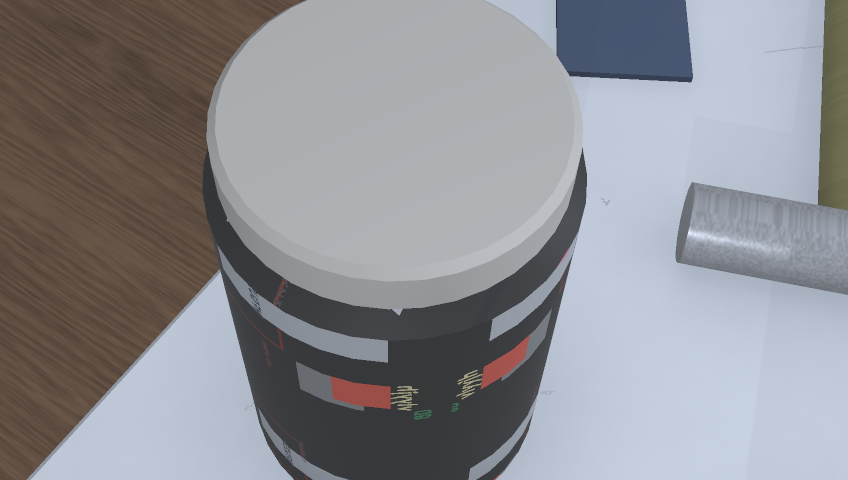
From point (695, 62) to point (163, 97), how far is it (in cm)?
97.8

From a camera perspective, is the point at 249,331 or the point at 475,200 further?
the point at 249,331

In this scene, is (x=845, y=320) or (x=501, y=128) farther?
(x=845, y=320)

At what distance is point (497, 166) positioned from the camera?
0.231 metres

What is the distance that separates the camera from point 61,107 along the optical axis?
1304 millimetres

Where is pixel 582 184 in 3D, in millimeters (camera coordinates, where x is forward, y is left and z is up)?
(252, -35, 12)

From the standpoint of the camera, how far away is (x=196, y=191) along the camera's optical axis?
1.247m

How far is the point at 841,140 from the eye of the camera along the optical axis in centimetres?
38.0

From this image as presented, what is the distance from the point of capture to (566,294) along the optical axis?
0.373 m

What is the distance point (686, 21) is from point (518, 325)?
0.226 m

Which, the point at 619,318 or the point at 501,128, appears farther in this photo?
the point at 619,318

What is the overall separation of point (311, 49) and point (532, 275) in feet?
0.221

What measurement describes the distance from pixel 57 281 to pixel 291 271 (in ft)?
3.349

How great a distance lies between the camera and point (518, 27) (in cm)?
25.0

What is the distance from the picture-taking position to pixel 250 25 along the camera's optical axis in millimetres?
1375

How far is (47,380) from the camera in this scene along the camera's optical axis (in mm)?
1125

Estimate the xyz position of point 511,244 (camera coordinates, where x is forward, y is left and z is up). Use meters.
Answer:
(0.222, -0.017, -0.001)
